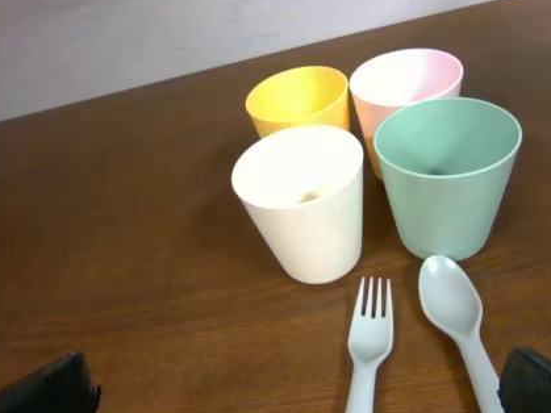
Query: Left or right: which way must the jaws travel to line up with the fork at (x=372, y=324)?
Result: Right, no doubt.
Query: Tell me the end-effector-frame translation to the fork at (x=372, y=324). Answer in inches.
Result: It's 1.6 in right, 3.7 in down and 5.1 in forward in the gripper's frame.
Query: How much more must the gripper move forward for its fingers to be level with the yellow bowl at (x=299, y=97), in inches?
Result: Approx. 11.2 in.
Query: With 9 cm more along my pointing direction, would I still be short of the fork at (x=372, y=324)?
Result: yes
